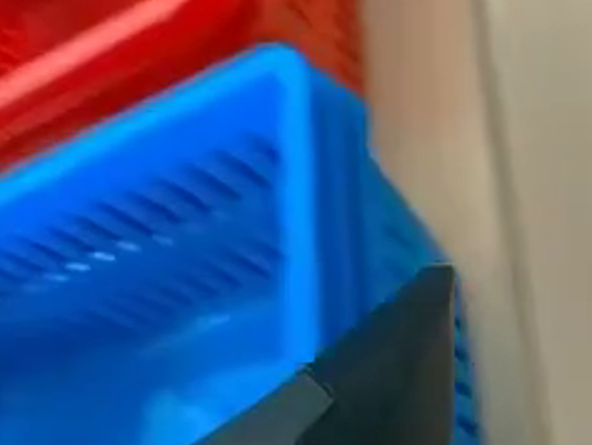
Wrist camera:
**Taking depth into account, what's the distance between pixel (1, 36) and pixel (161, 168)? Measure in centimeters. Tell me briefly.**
The actual distance between pixel (1, 36) and pixel (161, 168) is close to 16.6 centimetres.

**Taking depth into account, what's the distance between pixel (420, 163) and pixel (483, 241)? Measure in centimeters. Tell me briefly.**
The actual distance between pixel (420, 163) and pixel (483, 241) is close to 2.7 centimetres.

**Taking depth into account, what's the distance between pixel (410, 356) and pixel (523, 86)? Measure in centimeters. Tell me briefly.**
The actual distance between pixel (410, 356) and pixel (523, 86) is close to 30.1 centimetres.

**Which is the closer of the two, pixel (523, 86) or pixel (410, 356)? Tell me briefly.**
Between pixel (410, 356) and pixel (523, 86), the nearer to the camera turns out to be pixel (410, 356).

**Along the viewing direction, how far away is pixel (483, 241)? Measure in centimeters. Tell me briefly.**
Seen from the camera, pixel (483, 241) lies at a depth of 17.1 centimetres.

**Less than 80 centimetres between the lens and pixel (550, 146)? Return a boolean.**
true

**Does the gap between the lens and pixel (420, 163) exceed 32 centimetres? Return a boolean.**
false

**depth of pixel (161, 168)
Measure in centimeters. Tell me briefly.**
The distance from the camera to pixel (161, 168) is 15.1 centimetres.

